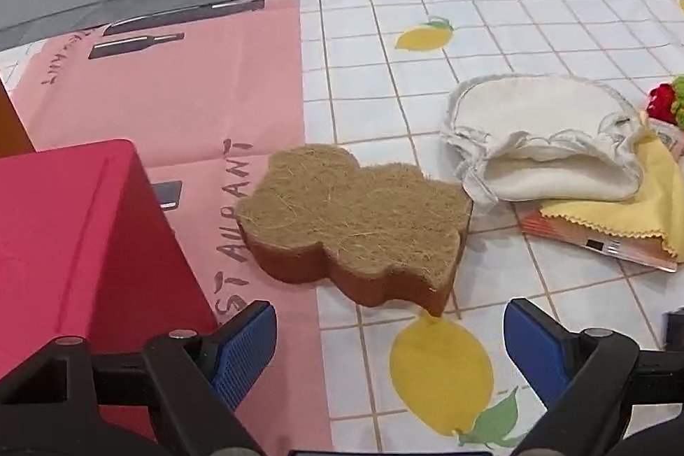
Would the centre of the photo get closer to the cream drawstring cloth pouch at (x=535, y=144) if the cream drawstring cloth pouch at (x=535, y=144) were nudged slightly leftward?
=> yes
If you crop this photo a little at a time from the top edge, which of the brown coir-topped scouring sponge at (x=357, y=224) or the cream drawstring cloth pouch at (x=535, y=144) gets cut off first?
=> the cream drawstring cloth pouch
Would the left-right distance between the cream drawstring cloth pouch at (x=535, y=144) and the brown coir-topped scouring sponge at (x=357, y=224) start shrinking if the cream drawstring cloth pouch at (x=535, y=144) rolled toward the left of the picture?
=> yes
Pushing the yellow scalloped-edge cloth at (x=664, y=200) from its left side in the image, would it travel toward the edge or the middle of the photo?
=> the edge
